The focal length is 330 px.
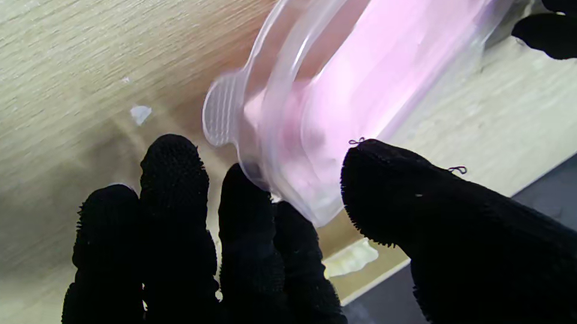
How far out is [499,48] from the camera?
223 millimetres

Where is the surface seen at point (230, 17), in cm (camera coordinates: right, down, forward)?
(-2.1, -5.2, 11.9)

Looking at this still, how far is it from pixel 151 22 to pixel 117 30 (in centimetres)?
1.1

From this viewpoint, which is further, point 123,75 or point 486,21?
point 486,21

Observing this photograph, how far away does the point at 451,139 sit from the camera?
28.1 cm

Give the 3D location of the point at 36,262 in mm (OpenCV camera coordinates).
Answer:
(-118, 47, 148)

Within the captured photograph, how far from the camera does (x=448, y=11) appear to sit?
170 millimetres

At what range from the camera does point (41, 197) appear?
0.13 meters

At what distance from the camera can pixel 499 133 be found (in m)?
0.33

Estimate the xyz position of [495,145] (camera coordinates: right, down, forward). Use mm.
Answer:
(213, -17, 343)

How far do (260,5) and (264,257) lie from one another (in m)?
0.09

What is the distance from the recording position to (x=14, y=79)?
0.321 ft

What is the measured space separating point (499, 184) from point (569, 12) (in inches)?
13.84

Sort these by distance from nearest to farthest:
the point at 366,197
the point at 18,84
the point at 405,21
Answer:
the point at 366,197 → the point at 18,84 → the point at 405,21

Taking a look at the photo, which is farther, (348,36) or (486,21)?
(486,21)

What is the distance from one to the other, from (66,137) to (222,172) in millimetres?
70

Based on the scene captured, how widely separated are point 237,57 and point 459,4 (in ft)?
0.40

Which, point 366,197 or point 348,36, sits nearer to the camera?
point 366,197

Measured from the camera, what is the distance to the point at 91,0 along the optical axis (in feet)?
0.31

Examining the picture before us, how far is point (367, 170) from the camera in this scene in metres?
0.08

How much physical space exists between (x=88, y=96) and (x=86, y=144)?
2.1 cm

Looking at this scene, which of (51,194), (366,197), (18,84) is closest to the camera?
(366,197)

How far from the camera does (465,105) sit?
0.25 m
